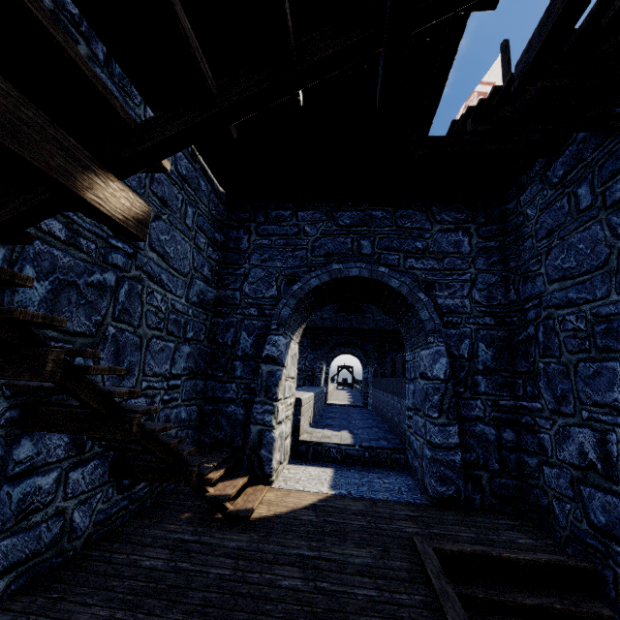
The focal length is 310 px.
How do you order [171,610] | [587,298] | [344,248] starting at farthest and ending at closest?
1. [344,248]
2. [587,298]
3. [171,610]

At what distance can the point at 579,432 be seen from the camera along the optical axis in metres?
4.16

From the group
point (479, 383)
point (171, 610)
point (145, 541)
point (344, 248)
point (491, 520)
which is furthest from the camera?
point (344, 248)

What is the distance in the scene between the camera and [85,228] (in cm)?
336

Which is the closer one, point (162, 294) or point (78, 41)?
point (78, 41)

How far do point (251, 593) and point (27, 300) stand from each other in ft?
11.2

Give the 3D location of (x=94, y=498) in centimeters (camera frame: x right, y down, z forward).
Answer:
(-252, 220, 362)

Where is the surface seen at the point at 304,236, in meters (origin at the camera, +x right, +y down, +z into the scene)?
(-0.12, -1.60, 6.77)

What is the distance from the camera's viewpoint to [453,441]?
5.38 metres

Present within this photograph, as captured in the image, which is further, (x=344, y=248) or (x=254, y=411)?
(x=344, y=248)

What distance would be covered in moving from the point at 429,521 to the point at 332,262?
482 cm

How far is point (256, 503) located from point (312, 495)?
1211 mm

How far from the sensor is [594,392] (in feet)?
12.9

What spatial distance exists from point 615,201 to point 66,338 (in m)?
6.41

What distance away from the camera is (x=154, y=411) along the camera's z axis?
3.04m

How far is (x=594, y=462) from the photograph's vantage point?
12.8 ft

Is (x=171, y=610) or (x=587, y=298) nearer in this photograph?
(x=171, y=610)

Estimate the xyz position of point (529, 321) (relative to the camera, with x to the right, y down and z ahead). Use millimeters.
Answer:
(3824, 194, 5402)

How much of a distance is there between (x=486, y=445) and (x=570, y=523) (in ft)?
4.72

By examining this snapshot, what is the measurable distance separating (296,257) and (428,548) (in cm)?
528

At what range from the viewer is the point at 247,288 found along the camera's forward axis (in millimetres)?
6660

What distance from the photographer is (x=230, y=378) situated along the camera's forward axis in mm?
6289

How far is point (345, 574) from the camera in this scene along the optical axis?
10.9 ft
